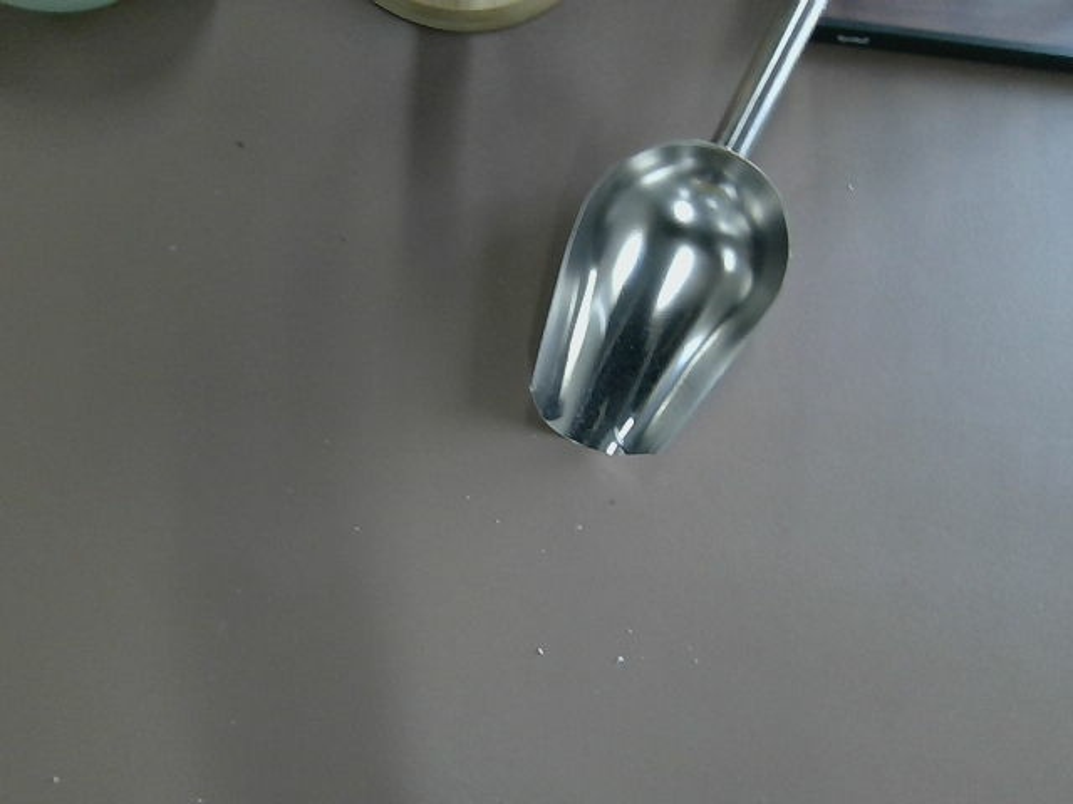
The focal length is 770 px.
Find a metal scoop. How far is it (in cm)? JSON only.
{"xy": [676, 258], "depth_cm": 35.7}
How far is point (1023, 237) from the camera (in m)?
0.402
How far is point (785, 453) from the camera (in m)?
0.390
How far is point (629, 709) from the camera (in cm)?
38.2
